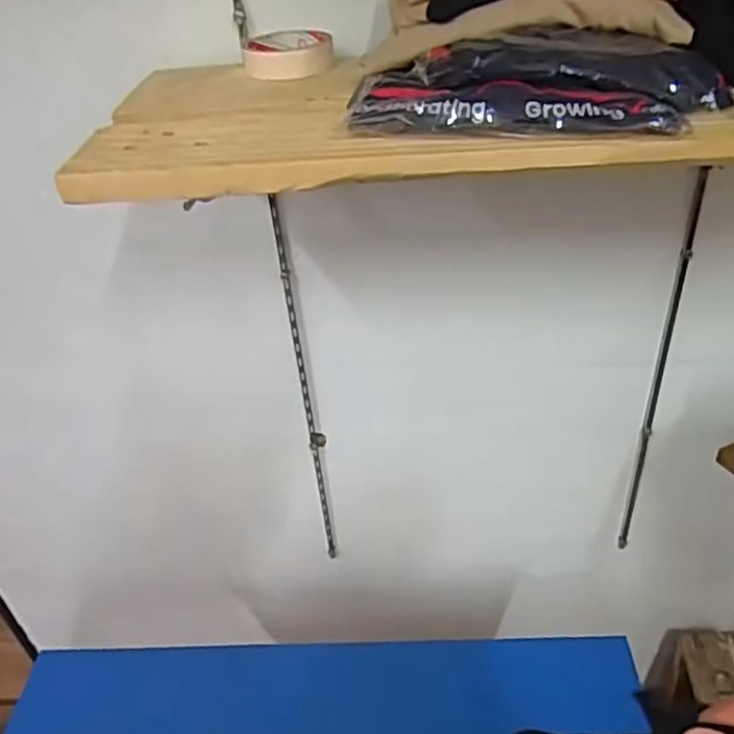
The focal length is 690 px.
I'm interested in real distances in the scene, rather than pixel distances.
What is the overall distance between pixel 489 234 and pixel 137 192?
1.712 feet

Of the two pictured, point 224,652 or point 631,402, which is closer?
point 224,652

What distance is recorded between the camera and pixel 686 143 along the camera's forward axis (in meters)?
0.451

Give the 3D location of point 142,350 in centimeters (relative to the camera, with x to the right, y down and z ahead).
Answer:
(-33.1, -2.4, 101.1)

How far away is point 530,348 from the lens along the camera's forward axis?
3.334 ft

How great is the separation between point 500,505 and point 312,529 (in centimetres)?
32.9

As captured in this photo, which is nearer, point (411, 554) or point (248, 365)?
point (248, 365)

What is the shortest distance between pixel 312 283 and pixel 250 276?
0.272 feet

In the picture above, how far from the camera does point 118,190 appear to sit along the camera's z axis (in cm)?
47.6

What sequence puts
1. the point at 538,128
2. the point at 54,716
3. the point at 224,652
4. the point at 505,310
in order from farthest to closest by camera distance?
the point at 505,310, the point at 224,652, the point at 54,716, the point at 538,128

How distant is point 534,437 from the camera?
1101 millimetres

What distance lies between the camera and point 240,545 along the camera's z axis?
1.232 m

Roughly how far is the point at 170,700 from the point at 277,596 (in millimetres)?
486

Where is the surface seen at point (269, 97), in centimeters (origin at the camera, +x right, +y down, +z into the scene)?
(-8.5, -23.6, 60.2)

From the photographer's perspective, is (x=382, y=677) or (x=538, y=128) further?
(x=382, y=677)

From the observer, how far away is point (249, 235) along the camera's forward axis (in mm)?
841

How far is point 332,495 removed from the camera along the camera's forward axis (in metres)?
1.165

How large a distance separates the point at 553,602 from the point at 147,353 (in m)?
0.861

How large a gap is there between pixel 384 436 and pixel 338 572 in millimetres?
305

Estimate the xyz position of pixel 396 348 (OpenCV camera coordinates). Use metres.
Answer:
(0.044, -0.027, 1.019)

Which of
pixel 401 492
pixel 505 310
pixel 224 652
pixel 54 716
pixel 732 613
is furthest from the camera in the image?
pixel 732 613

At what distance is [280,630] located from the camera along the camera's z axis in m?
1.348

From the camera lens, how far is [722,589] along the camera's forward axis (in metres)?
1.331
